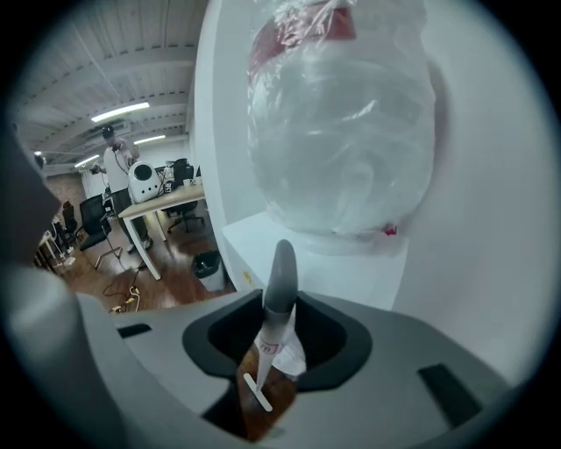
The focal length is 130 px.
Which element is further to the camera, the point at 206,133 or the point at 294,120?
the point at 206,133

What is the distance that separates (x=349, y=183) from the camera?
0.345ft

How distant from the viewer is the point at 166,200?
956mm

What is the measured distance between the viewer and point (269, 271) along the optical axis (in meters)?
0.155

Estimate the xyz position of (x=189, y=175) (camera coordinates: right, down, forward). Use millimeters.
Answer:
(-1455, -759, 1818)

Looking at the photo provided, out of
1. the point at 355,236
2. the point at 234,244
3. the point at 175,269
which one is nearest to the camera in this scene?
the point at 355,236

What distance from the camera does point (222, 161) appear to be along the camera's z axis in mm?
372

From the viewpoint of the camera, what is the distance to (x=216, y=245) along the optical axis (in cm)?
160.9

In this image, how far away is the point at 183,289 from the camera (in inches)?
38.34

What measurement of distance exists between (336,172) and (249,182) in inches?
15.60

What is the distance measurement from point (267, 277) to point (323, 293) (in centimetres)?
6.4

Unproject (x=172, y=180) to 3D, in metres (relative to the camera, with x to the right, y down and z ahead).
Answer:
(-1.475, -0.585, 1.463)

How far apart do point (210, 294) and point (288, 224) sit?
115.1 centimetres

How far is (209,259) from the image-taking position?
1.022 metres

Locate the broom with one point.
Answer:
[280,267]

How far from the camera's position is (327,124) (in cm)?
8.4

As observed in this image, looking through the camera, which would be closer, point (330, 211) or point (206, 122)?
point (330, 211)

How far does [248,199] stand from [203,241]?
5.139ft
